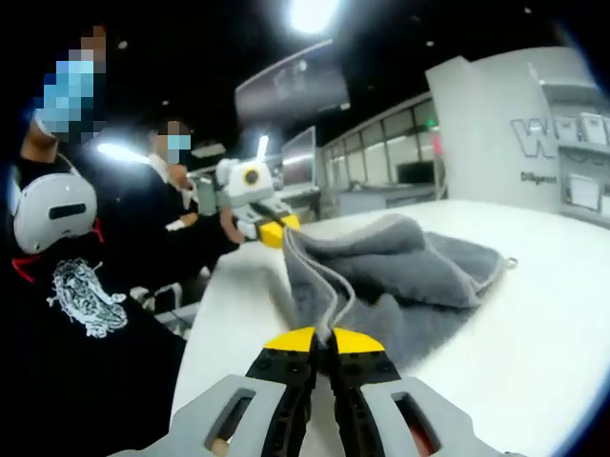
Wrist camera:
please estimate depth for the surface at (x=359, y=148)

around 4.86 metres

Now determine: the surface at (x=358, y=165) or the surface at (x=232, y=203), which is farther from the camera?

the surface at (x=358, y=165)

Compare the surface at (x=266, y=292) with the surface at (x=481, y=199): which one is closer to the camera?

the surface at (x=266, y=292)

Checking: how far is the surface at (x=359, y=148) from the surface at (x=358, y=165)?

around 0.47 metres

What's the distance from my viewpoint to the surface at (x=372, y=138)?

around 4.40 metres

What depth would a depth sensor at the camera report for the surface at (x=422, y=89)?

around 2.52 metres

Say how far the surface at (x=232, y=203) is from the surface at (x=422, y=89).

around 3.96 metres

